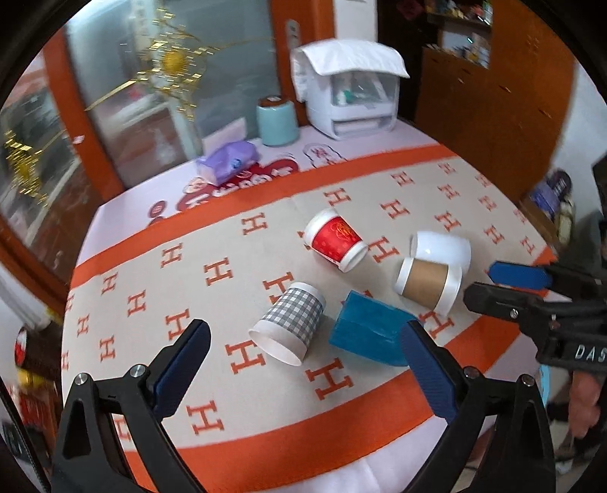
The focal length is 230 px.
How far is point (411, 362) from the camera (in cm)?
9.6
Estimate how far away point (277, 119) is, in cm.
53.5
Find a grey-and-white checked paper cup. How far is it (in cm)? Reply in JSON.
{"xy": [283, 332], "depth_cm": 23.4}
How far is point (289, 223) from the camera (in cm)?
41.7
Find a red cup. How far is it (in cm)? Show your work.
Pixel: (327, 233)
Endpoints: (321, 255), (350, 226)
Apparent size = sqrt((350 - 321)^2 + (255 - 226)^2) = 41 px
Physical size ≈ 5.8 cm
Depth = focal length * physical size / apparent size = 230 * 5.8 / 41 = 32.5 cm
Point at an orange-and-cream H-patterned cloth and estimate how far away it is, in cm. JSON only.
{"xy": [256, 423], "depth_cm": 22.7}
